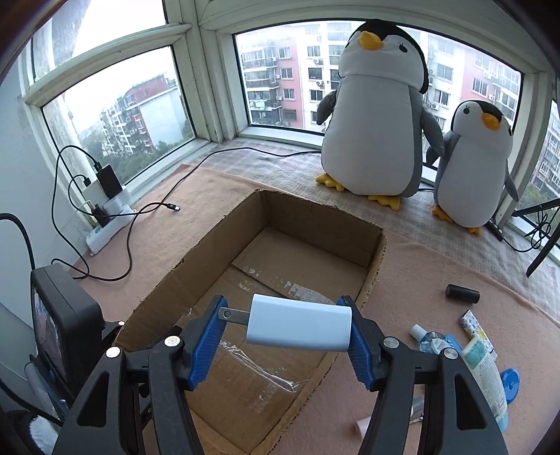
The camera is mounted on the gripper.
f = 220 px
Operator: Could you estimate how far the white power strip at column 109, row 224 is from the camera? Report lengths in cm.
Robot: Around 33.0 centimeters.
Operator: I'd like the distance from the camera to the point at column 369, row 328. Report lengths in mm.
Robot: 84 millimeters or so.
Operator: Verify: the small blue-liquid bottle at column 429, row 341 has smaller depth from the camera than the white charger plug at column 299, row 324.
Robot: No.
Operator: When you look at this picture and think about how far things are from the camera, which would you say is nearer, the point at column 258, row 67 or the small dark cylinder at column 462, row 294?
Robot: Should be the small dark cylinder at column 462, row 294.
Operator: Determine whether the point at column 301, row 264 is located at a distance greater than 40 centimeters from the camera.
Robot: No.
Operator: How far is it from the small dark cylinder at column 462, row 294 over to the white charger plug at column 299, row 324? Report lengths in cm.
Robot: Straight line: 24.1 centimeters.
